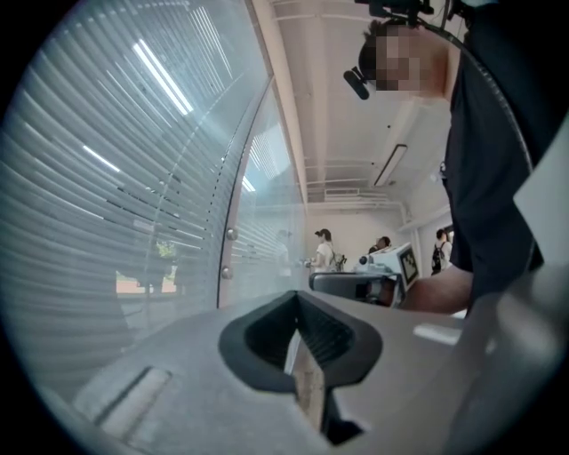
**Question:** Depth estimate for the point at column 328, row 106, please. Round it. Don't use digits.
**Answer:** One hundred seventy-four centimetres

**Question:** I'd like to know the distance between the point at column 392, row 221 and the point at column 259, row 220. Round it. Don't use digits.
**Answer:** Four hundred nineteen centimetres

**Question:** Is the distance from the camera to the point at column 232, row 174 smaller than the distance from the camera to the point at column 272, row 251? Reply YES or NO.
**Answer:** YES

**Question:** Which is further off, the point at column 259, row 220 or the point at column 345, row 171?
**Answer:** The point at column 345, row 171

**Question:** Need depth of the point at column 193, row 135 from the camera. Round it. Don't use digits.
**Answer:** Twenty-four centimetres

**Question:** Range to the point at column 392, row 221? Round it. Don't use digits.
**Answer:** Three hundred twenty-nine centimetres

